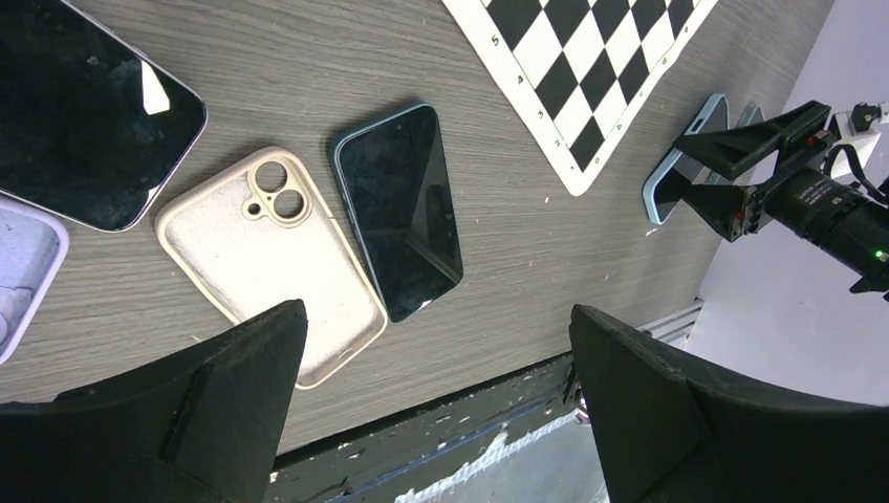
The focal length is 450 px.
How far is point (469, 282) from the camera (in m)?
0.374
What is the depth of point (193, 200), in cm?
20.8
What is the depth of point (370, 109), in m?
0.253
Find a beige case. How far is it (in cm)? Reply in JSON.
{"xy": [260, 259], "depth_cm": 24.5}
